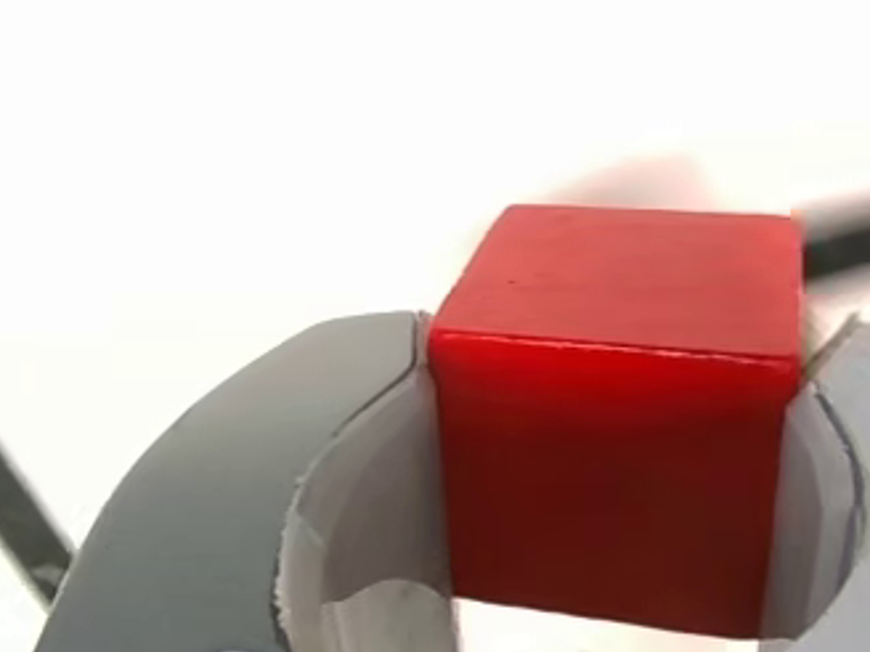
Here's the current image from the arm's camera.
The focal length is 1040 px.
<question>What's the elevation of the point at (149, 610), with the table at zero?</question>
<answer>14.7 cm</answer>
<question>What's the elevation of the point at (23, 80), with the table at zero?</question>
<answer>0.0 cm</answer>
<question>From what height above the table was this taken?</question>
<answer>20.5 cm</answer>
